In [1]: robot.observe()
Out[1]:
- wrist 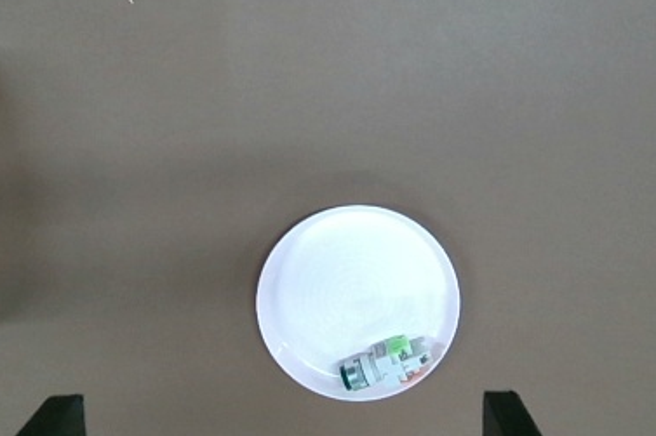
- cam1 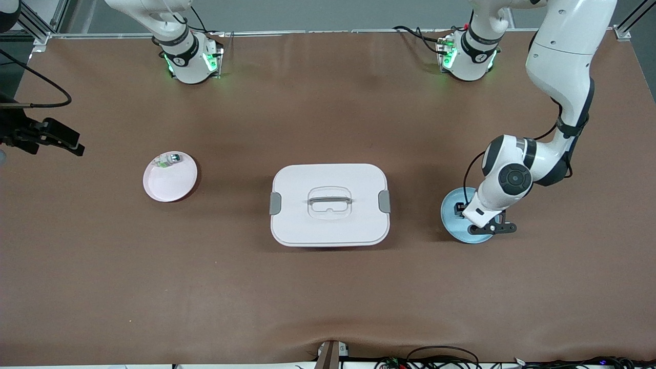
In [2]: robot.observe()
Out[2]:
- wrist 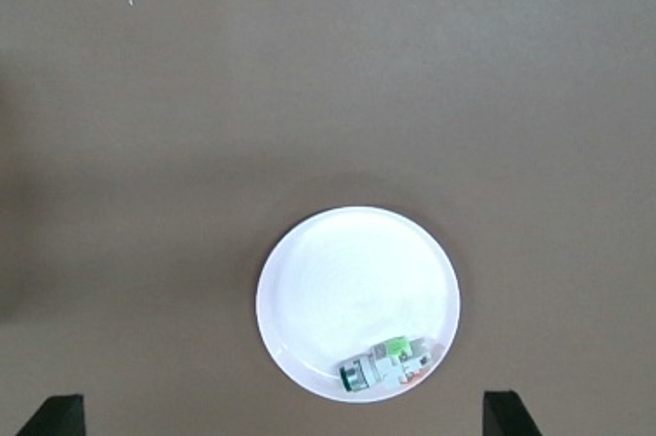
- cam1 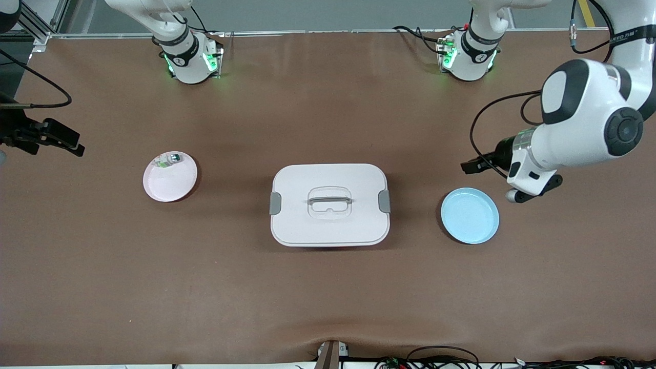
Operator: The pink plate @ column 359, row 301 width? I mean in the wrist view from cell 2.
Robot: About 18.7 cm
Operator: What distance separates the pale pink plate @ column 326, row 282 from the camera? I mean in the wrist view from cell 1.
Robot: About 61.7 cm
